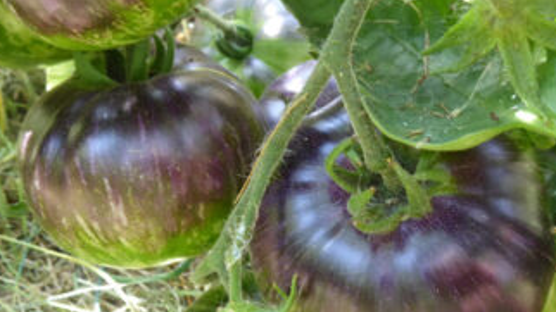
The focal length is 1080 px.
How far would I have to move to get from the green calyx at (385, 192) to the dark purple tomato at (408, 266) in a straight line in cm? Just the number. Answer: 2.4
